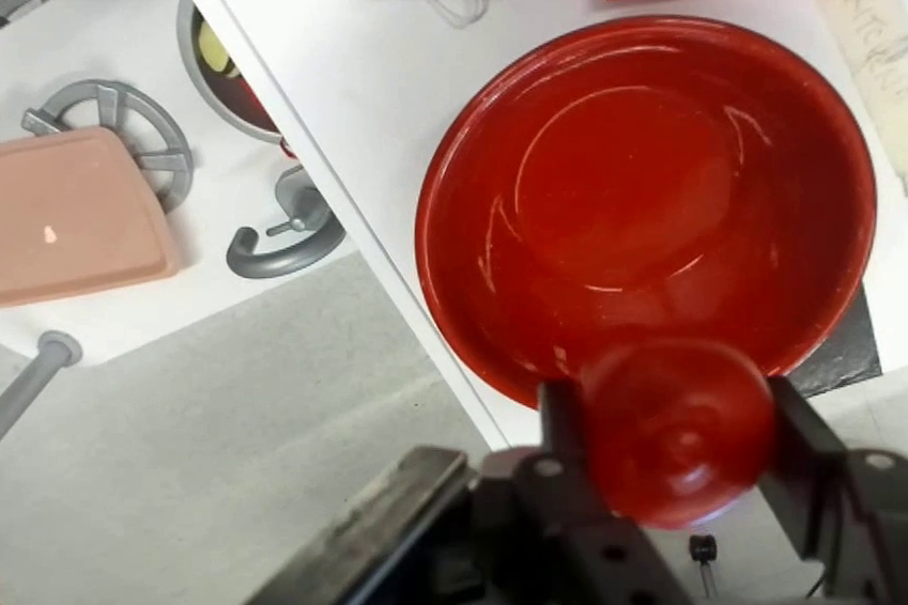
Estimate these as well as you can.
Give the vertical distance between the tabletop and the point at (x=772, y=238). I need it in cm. approx. 1.8 cm
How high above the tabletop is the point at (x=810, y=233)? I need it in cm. approx. 3.1 cm
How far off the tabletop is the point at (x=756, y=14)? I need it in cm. approx. 0.0 cm
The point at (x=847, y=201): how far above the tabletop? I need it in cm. approx. 4.5 cm
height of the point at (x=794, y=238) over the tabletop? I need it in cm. approx. 2.6 cm
